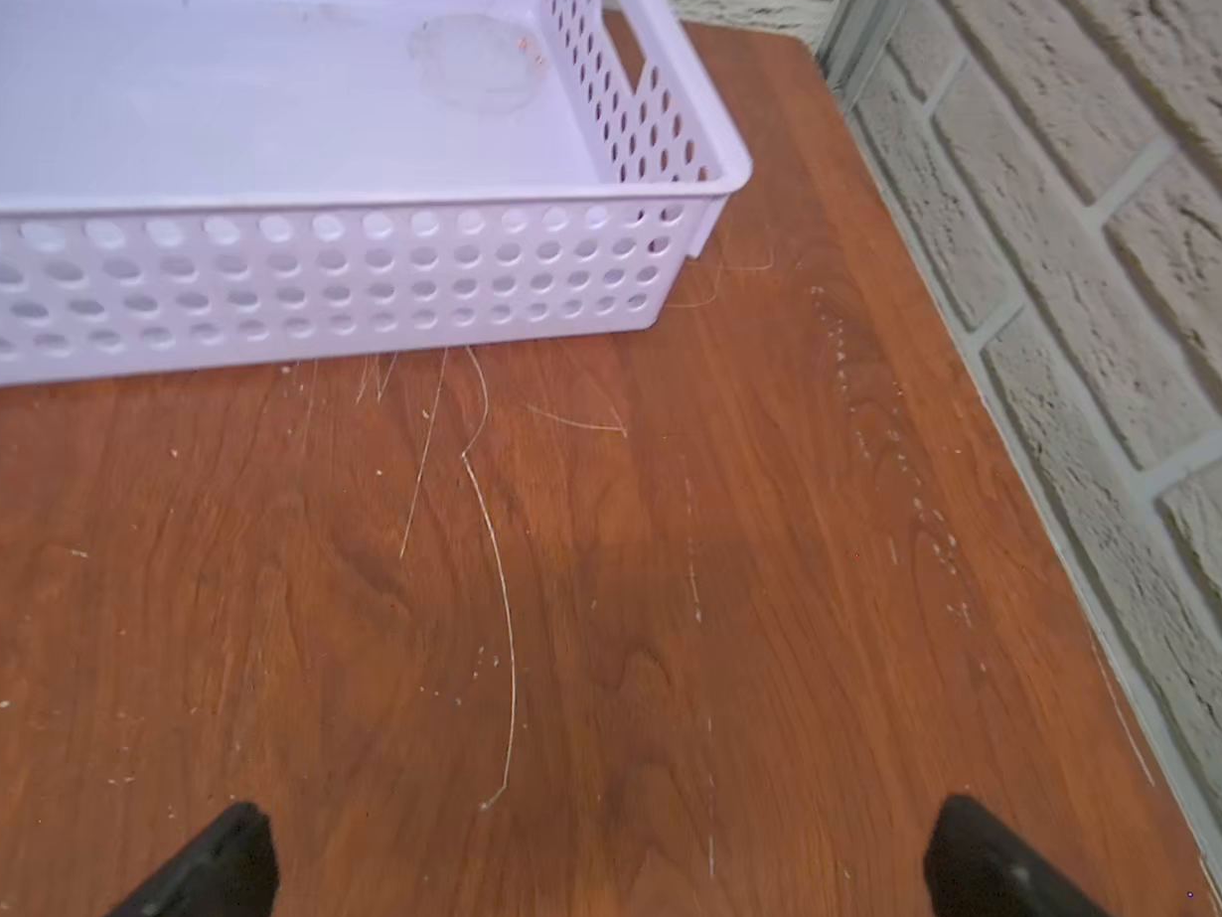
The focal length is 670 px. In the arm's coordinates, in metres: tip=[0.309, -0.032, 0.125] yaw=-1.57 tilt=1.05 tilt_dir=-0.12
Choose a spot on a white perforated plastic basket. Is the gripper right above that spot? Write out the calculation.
White perforated plastic basket: pixel (96, 123)
Where the gripper would land: (527, 882)
Error right in the image ≈ -0.203 m
Error up in the image ≈ 0.256 m
Image right, in the arm's axes = (cos(yaw), sin(yaw)) = (cos(-1.57), sin(-1.57)) = (0.001, -1.000)
Image up, in the arm's axes = (-sin(yaw), cos(yaw)) = (1.000, 0.001)
Move = error right × image right + error up × image up = -0.203 × (0.001, -1.000) + 0.256 × (1.000, 0.001) = (0.256, 0.203) m
Target = tip + move = (0.309, -0.032) + (0.256, 0.203) = (0.565, 0.171) m
Distance to move = √(0.256² + 0.203²) = 0.327 m
Lined up (within 0.02 m)? 0.327 ≥ 0.02, so no
